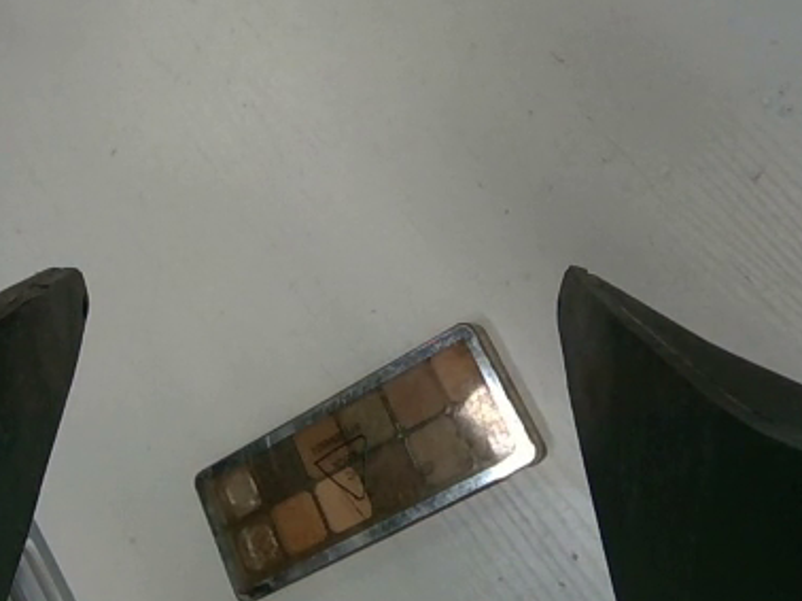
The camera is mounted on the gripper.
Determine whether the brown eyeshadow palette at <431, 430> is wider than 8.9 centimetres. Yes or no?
No.
